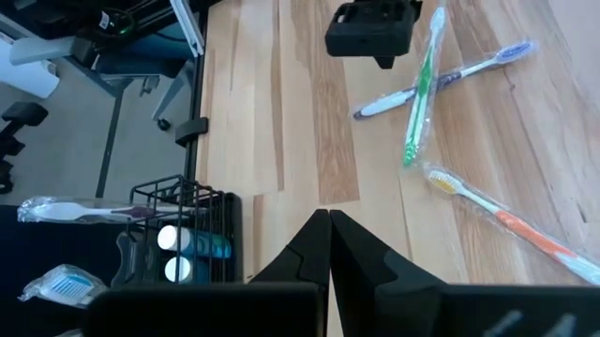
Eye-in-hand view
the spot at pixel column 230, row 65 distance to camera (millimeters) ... 477
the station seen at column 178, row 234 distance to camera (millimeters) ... 282
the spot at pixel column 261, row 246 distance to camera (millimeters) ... 358
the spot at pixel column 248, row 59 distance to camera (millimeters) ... 465
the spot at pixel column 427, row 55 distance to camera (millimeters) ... 335
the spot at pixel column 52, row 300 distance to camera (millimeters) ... 195
